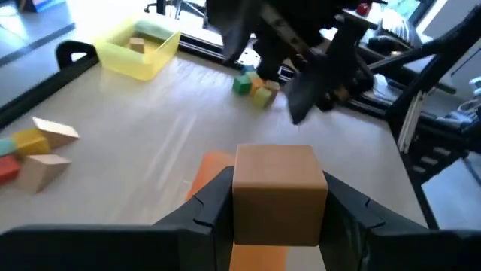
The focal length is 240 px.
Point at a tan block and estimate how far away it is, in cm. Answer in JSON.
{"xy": [279, 193], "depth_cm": 7.9}
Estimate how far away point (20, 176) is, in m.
0.307
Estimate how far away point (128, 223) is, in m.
0.312
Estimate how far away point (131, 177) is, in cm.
35.7
